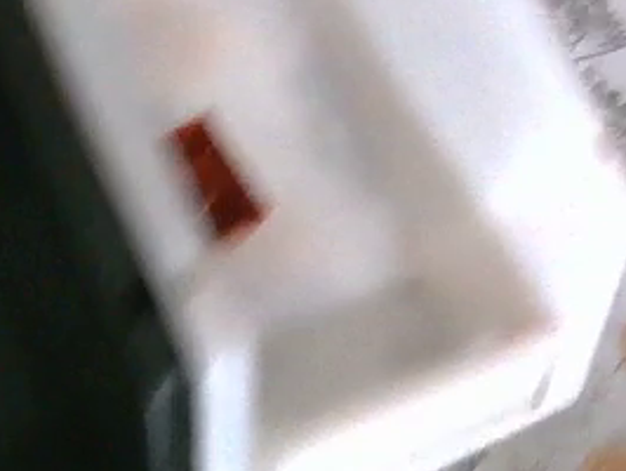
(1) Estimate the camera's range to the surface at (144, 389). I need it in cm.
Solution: 15.7 cm
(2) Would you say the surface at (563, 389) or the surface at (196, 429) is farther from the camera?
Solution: The surface at (563, 389)
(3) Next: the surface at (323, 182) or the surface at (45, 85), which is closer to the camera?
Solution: The surface at (45, 85)
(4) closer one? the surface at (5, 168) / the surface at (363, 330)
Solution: The surface at (5, 168)
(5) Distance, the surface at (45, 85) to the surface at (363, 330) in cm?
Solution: 12.9 cm
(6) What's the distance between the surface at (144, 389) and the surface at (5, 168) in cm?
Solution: 5.9 cm
